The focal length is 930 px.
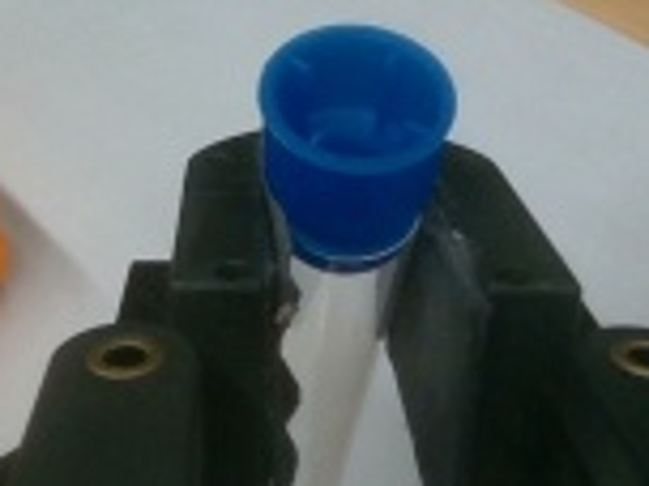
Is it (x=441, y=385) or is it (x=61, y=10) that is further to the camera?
(x=61, y=10)

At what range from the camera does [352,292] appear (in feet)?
0.294

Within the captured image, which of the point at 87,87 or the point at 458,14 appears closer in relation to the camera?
the point at 87,87

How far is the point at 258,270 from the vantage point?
76mm

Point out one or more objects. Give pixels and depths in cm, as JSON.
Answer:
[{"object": "test tube", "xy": [330, 368], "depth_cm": 9.8}]

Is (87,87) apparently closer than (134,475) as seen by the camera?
No

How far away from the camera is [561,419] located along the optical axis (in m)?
0.077

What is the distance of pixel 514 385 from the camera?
7.9 cm

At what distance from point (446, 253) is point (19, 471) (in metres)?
0.041

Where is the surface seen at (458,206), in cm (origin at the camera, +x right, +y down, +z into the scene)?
(1.2, -0.3, 8.7)

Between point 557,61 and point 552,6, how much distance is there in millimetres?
38

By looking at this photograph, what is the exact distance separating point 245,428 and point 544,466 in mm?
25

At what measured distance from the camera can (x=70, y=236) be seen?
12.35 inches

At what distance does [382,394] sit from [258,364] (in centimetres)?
20.7

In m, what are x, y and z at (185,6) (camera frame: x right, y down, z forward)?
(-0.061, -0.103, 0.394)

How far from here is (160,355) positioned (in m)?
0.070

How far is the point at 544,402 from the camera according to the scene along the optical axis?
0.261 ft

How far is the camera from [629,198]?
0.332 m
